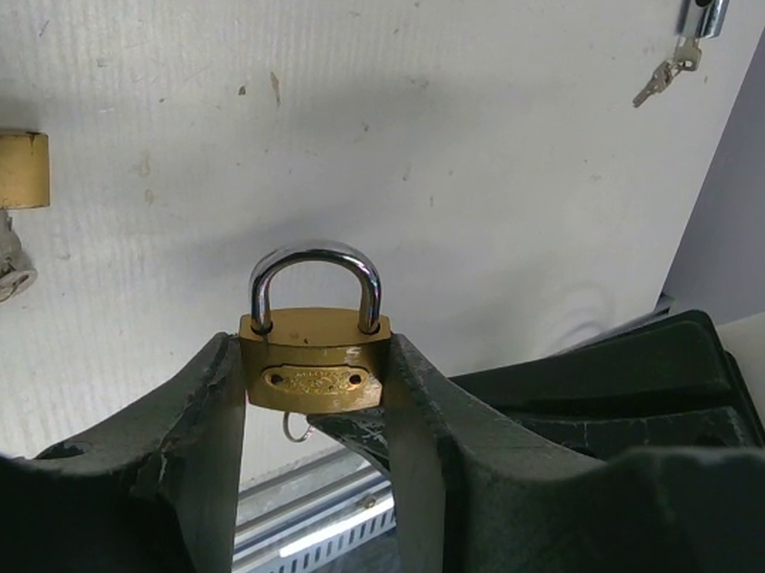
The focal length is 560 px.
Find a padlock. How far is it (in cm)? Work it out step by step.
Position in the image: (311, 359)
Opposite edges: (238, 331), (389, 323)
Apparent size = sqrt((389 - 238)^2 + (331 - 323)^2) = 151 px
Real size: about 3.7 cm
Distance from the camera = focal length * real size / apparent size = 560 * 3.7 / 151 = 13.7 cm
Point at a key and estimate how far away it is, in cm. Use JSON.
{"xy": [12, 284], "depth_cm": 20.8}
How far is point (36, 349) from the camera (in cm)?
23.3
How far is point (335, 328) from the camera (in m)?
0.135
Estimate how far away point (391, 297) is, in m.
0.346
